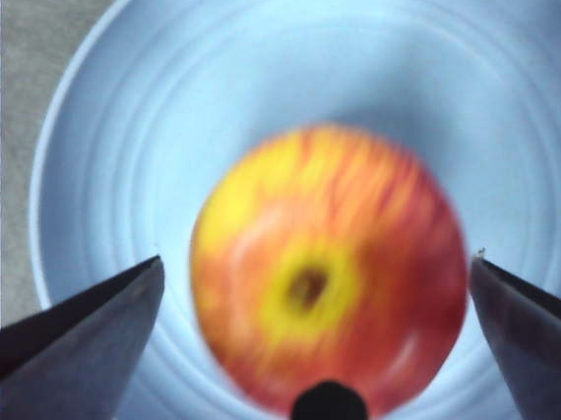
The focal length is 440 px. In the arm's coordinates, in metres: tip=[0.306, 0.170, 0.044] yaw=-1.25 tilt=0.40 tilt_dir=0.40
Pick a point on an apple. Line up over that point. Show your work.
Apple: at (329, 265)
Where the gripper would land: (322, 268)
Gap right in the picture ~ 0.003 m
Gap up in the picture ~ 0.005 m
Picture right, in the arm's axes = (cos(yaw), sin(yaw)) = (cos(-1.25), sin(-1.25)) = (0.315, -0.949)
Picture up, in the arm's axes = (-sin(yaw), cos(yaw)) = (0.949, 0.315)
Move = gap right * picture right + gap up * picture up = 0.003 * (0.315, -0.949) + 0.005 * (0.949, 0.315) = (0.006, -0.001) m
Goal = tip + move = (0.306, 0.170) + (0.006, -0.001) = (0.312, 0.169) m
Distance to move = sqrt(0.006**2 + (-0.001)**2) = 0.006 m
Lined up before moving (within 0.02 m)? 0.006 < 0.02, so yes
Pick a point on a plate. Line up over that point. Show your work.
Plate: at (325, 36)
Where the gripper would land: (322, 268)
Gap right in the picture ~ -0.001 m
Gap up in the picture ~ 0.079 m
Picture right, in the arm's axes = (cos(yaw), sin(yaw)) = (cos(-1.25), sin(-1.25)) = (0.315, -0.949)
Picture up, in the arm's axes = (-sin(yaw), cos(yaw)) = (0.949, 0.315)
Move = gap right * picture right + gap up * picture up = -0.001 * (0.315, -0.949) + 0.079 * (0.949, 0.315) = (0.075, 0.026) m
Goal = tip + move = (0.306, 0.170) + (0.075, 0.026) = (0.381, 0.196) m
Distance to move = sqrt(0.075**2 + 0.026**2) = 0.079 m
Lined up before moving (within 0.02 m)? 0.079 >= 0.02, so no
